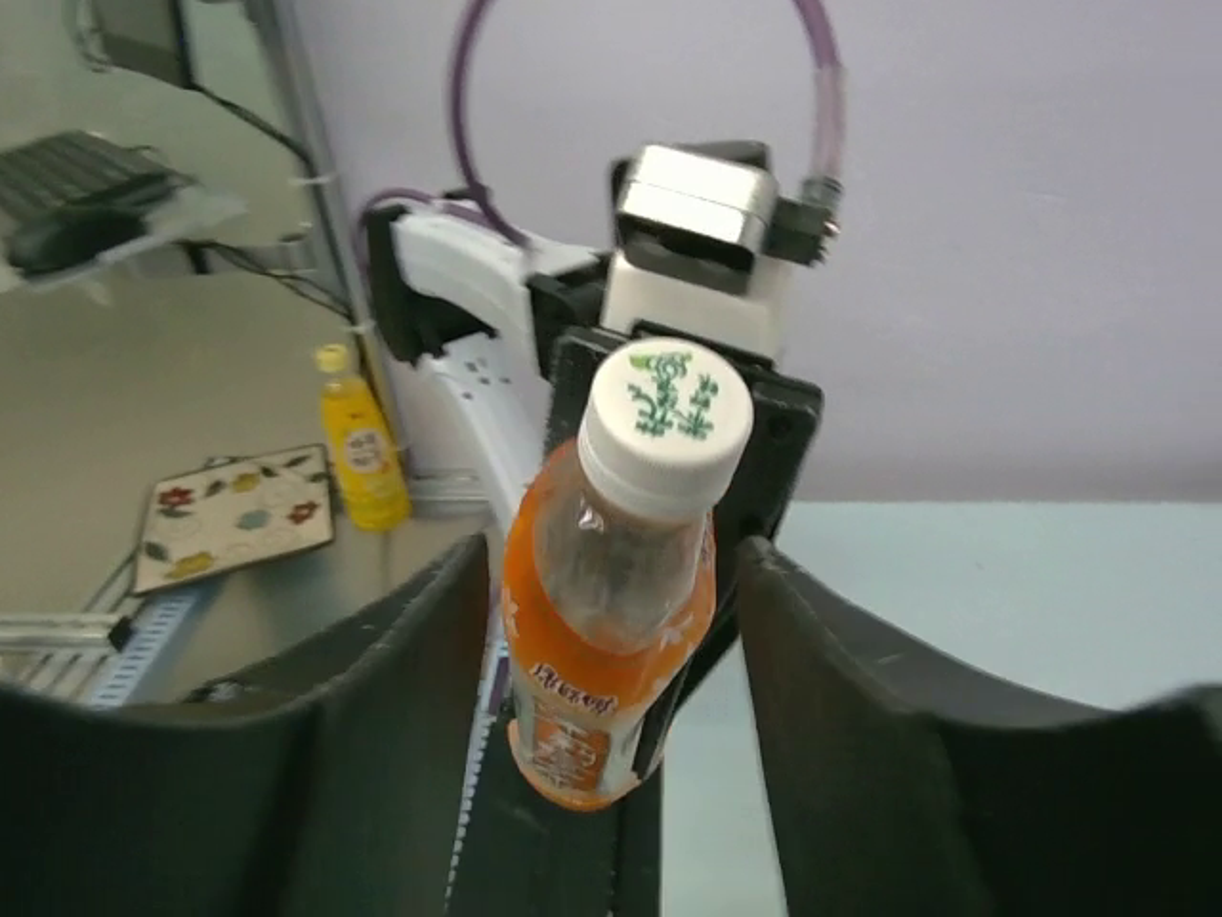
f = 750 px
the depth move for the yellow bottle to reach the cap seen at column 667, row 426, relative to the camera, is closer
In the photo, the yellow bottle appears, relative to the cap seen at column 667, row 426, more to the left.
